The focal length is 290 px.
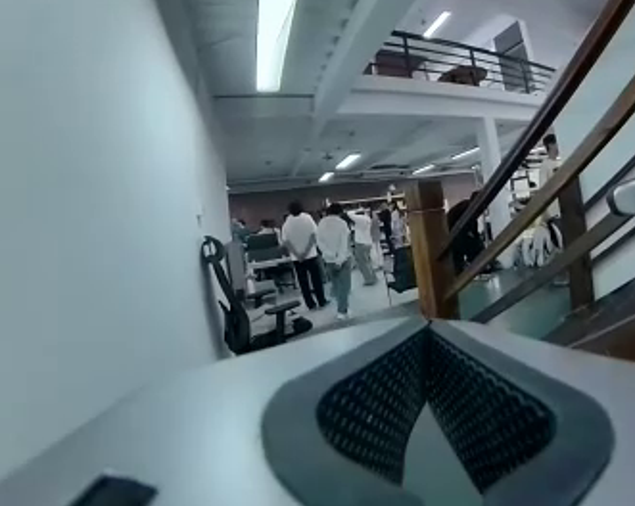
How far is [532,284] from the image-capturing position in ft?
2.69

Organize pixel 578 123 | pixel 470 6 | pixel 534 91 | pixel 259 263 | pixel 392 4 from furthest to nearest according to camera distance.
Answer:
pixel 259 263 > pixel 534 91 > pixel 470 6 > pixel 578 123 > pixel 392 4

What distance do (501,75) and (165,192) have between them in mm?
4899

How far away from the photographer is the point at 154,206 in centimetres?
132.6

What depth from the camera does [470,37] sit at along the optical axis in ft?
11.08

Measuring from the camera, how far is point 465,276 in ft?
3.90

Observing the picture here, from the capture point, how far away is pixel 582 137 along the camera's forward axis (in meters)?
1.46

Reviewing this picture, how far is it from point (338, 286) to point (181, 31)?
133.62 inches

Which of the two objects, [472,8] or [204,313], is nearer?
[204,313]

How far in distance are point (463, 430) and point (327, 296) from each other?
475.7cm

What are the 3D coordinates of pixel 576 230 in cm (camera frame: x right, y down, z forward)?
(198.4, -6.9, 167.2)

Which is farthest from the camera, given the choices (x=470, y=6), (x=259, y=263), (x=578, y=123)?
(x=259, y=263)

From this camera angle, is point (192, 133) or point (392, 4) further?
point (192, 133)

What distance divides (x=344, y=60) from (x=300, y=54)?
1.607 ft

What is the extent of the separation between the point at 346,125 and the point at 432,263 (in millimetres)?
3305

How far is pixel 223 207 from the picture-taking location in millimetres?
3594

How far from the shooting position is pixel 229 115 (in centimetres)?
311.2

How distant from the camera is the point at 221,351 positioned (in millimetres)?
2277

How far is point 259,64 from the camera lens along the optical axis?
1726 millimetres

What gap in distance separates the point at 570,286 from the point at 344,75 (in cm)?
270.1

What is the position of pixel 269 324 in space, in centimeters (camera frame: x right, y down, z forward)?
(-34.3, 50.4, 217.1)

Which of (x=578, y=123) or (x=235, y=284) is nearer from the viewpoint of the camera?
(x=578, y=123)

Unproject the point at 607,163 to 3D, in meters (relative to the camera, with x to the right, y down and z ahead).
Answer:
(2.037, -0.551, 1.309)
